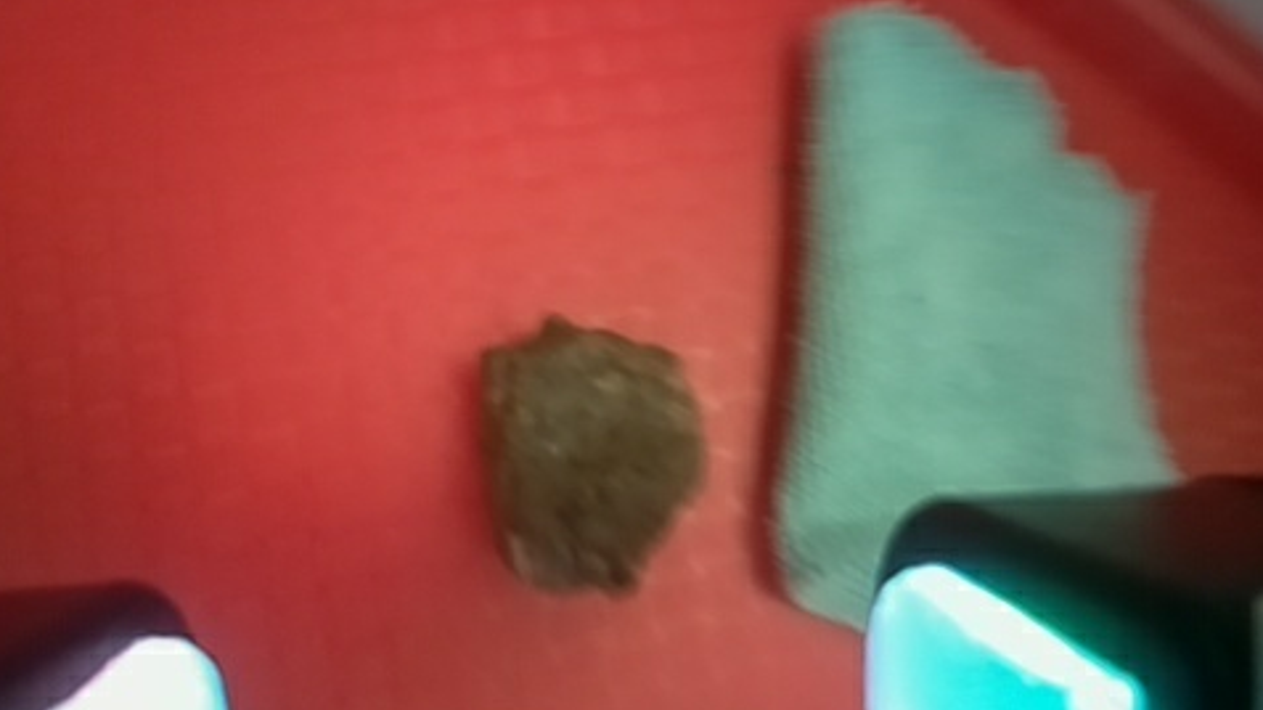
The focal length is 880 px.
Is the rock small enough across to fit a 0.066 m opening?

yes

